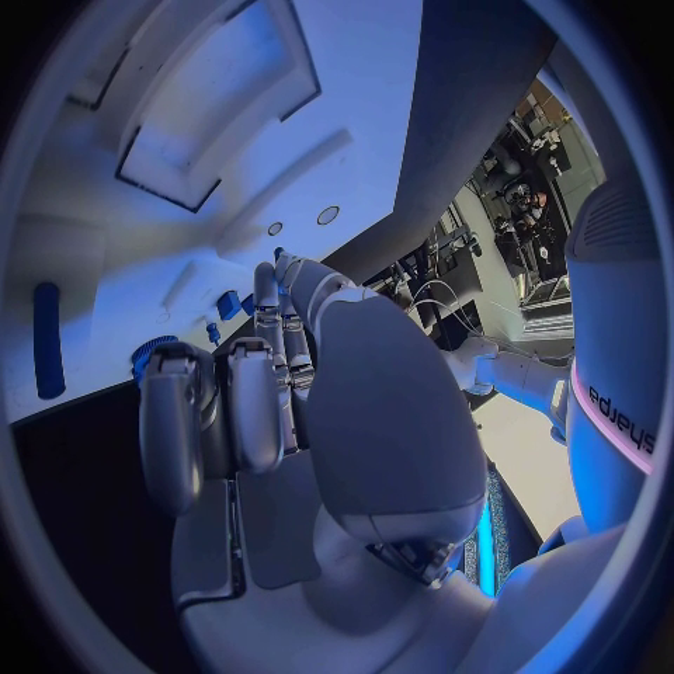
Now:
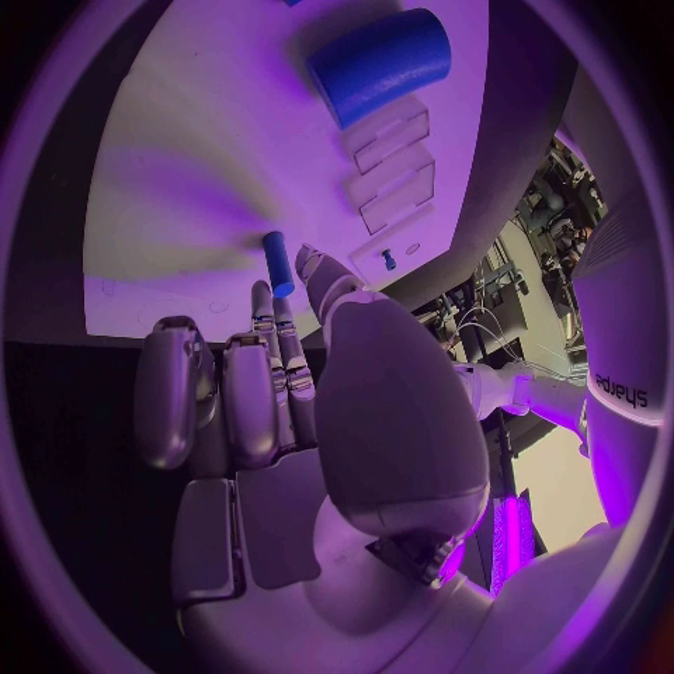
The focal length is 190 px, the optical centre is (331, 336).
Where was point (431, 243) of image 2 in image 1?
[363, 206]
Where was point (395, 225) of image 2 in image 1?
[277, 181]
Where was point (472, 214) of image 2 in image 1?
[425, 162]
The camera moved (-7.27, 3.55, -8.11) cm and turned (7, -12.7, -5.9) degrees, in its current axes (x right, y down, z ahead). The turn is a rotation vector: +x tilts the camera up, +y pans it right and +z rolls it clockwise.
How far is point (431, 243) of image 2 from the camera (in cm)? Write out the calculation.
In image 1: (363, 206)
Lens distortion: too large to triangulate
Depth by eye ≈ 25.7 cm
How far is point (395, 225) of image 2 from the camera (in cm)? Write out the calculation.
In image 1: (277, 181)
Lens distortion: too large to triangulate
Depth by eye ≈ 19.1 cm
